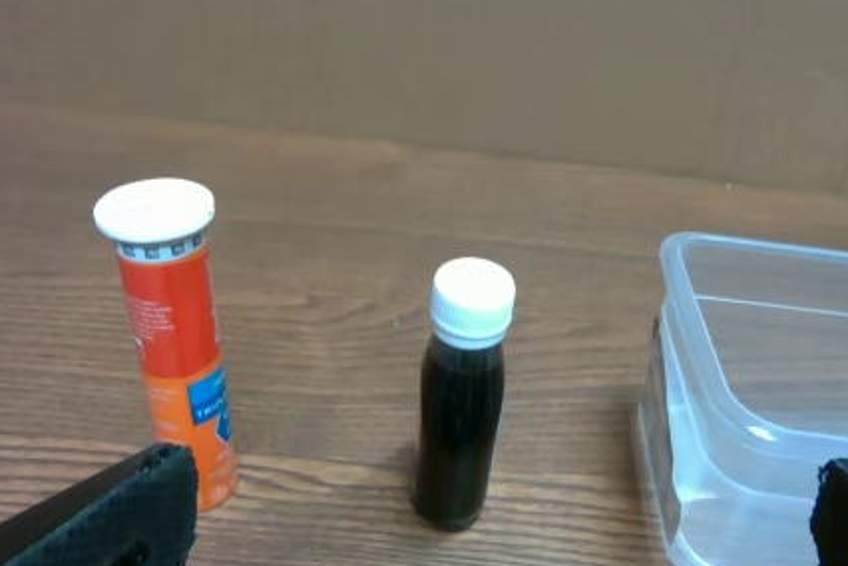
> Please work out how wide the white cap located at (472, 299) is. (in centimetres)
2.8 cm
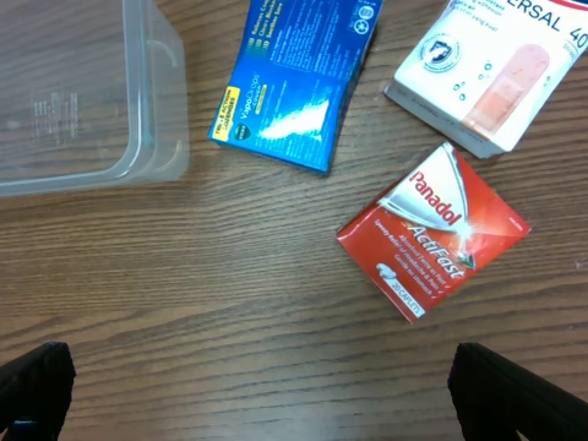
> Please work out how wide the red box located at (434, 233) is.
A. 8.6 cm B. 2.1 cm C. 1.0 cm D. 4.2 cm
A. 8.6 cm
